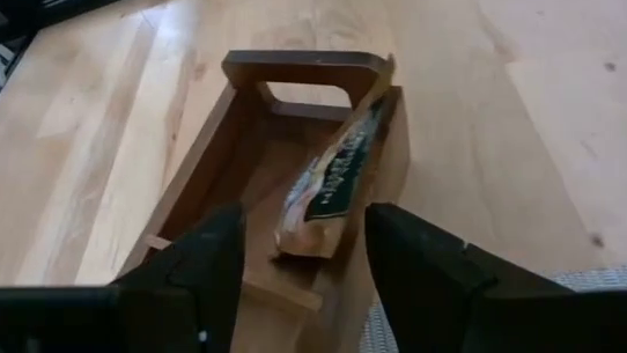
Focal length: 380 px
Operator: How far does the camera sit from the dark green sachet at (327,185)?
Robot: Looking through the camera, the dark green sachet at (327,185) is about 10.7 cm away.
